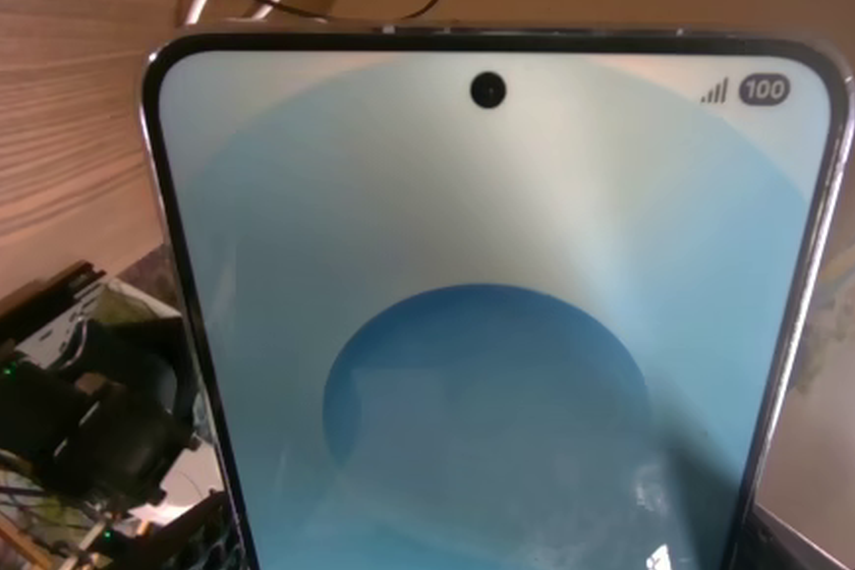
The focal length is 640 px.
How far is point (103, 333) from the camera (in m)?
0.598
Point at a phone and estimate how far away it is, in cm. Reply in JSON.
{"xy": [498, 217], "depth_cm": 6.7}
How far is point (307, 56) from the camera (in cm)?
6.1
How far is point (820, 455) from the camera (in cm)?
285.9
